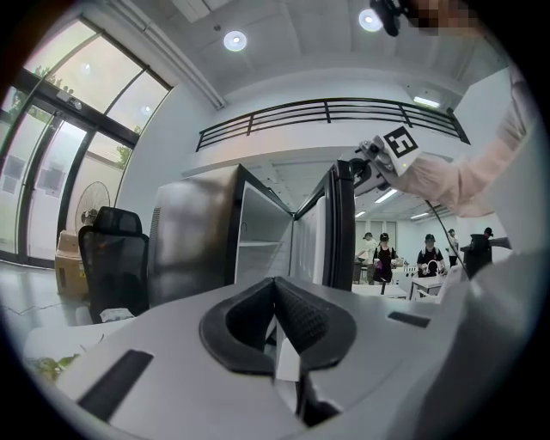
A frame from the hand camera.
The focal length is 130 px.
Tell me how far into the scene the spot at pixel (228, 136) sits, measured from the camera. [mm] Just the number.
2546
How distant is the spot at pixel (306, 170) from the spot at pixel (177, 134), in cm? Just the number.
318
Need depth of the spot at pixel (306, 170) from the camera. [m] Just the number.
2.77
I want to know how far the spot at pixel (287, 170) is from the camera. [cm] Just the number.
285
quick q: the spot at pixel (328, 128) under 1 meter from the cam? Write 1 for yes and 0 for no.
0
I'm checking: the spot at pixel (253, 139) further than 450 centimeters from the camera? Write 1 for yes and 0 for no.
0
